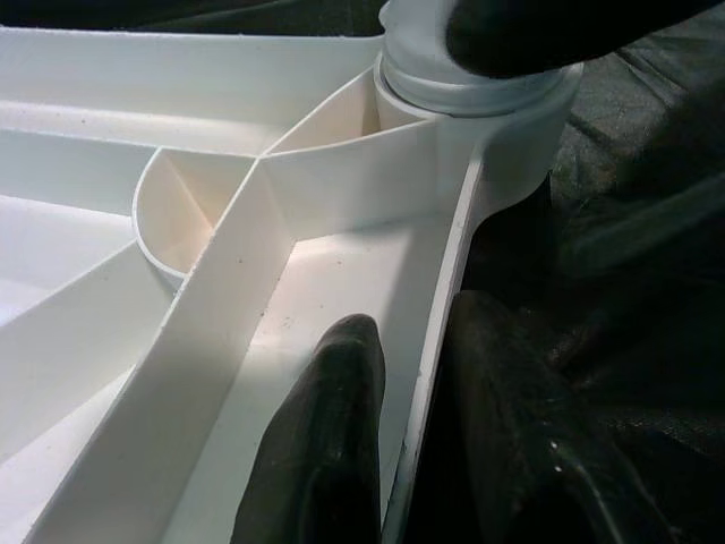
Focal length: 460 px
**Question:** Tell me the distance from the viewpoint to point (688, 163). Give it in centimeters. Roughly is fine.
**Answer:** roughly 15 cm

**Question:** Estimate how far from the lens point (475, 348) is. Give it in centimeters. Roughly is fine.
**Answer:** roughly 8 cm

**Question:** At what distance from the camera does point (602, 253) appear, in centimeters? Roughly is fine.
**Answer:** roughly 13 cm

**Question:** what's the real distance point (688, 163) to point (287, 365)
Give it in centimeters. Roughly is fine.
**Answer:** roughly 14 cm

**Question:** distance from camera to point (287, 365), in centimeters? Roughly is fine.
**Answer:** roughly 13 cm

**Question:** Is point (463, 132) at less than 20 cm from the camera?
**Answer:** yes

